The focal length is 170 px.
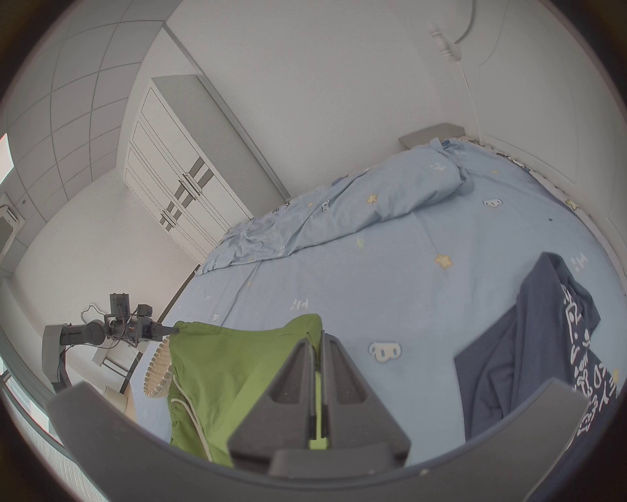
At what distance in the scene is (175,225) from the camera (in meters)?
1.712

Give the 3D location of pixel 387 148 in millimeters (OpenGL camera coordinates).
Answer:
(592, 813, -1139)

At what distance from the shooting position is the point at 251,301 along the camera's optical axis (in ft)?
1.718

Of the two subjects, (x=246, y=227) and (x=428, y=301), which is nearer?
(x=428, y=301)

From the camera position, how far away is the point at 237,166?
1.262m

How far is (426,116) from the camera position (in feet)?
2.885

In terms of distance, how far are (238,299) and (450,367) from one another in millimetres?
616

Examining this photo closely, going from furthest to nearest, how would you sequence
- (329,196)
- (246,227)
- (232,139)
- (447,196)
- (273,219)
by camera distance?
(232,139) > (246,227) > (273,219) > (329,196) > (447,196)

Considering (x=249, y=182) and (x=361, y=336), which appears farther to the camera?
(x=249, y=182)

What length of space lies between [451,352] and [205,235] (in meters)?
2.072

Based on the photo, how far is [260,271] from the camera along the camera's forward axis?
25.33 inches

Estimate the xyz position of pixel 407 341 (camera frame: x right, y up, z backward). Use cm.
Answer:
(14.7, -13.9, -22.2)

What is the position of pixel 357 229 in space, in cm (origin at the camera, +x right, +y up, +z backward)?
(13.6, 6.5, -49.9)

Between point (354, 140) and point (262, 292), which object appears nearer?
point (262, 292)

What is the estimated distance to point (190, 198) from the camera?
133.6 cm

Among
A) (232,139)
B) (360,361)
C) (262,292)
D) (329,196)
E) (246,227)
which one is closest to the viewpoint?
(360,361)

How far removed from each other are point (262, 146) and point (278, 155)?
17.8cm

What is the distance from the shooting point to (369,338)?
26.0 cm

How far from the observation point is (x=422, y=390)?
0.162 m

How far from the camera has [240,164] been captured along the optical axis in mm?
1300

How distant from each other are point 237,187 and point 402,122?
137.2 cm

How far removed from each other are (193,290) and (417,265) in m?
1.212

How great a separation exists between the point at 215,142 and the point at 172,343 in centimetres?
142.9
